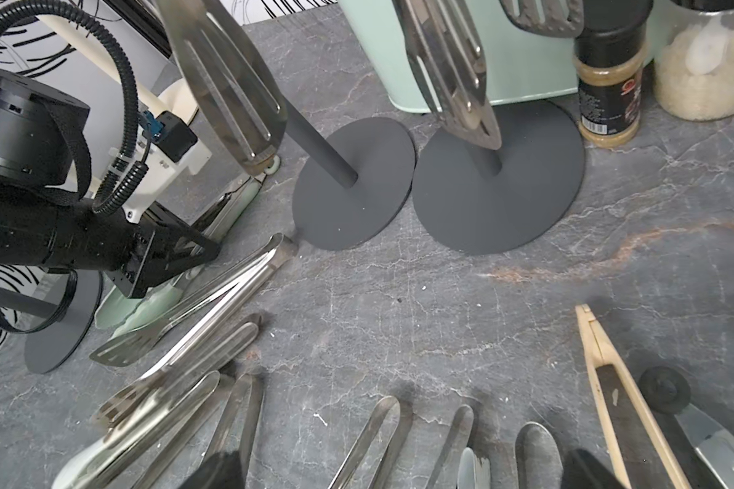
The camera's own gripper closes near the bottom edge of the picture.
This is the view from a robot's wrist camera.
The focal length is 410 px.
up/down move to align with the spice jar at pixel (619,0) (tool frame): Up by 0.09 m.
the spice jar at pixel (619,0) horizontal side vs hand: Right.
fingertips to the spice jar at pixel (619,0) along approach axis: 0.19 m.
